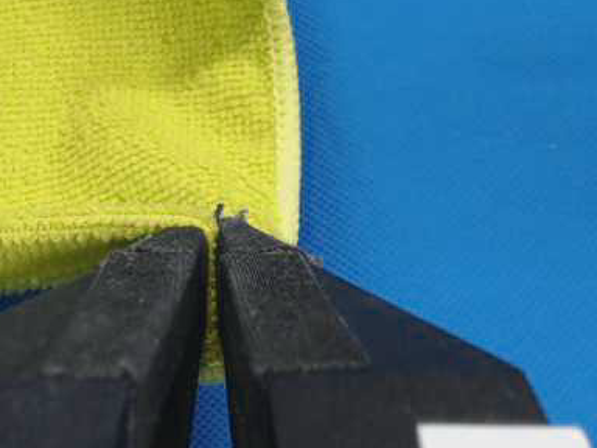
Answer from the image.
Distance from the surface at [271, 22] to the towel at [8, 75]? Give it in cm. Reply in plain English.
Measured in 3D, the distance from the towel at [8, 75] to the surface at [271, 22] is 4.8 cm.
How far away does the surface at [546, 367] sit from the point where this was shot? Give it in cm. Reply in plain English.
The depth of the surface at [546, 367] is 17.3 cm.
Could you tell me how far apart the surface at [404, 38] and the surface at [549, 226] really are? Give it in cm. Reply in plain English.
The actual distance between the surface at [404, 38] and the surface at [549, 226] is close to 4.3 cm.
What's the depth of the surface at [129, 36] in this frame? Give it in cm. Reply in plain English.
The camera's distance to the surface at [129, 36] comes out to 17.4 cm.
